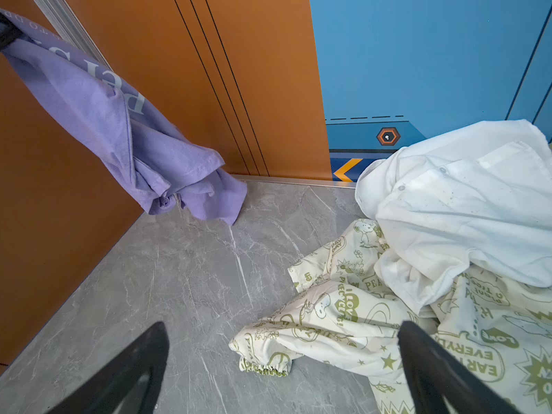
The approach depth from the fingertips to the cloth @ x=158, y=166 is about 32.1 centimeters.
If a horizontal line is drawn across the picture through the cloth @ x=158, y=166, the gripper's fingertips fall below it.
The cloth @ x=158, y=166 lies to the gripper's left.
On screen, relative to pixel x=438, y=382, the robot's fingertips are higher.
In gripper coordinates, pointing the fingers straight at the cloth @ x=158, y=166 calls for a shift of 20.9 centimeters to the left and 4.3 centimeters down.
